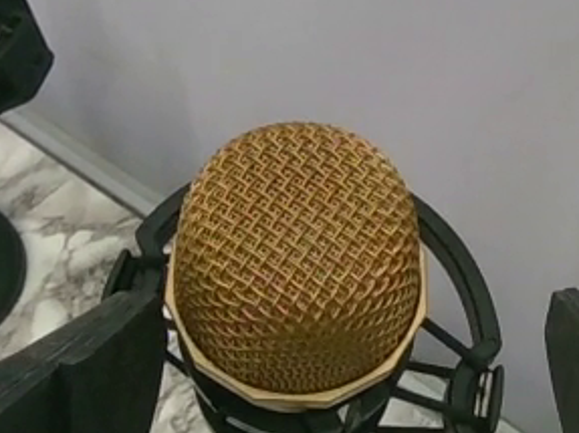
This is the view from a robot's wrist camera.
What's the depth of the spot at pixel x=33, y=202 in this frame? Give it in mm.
536
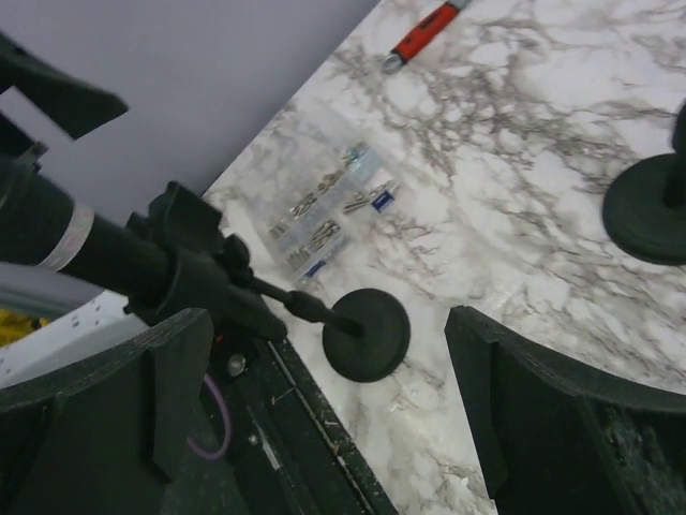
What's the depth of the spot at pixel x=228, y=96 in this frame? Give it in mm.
720
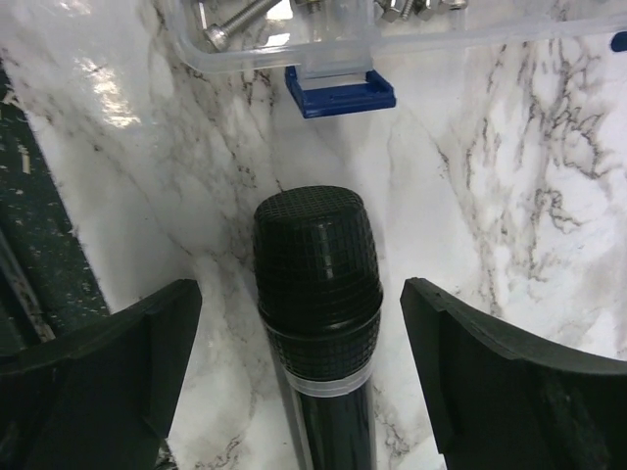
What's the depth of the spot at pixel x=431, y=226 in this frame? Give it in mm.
169
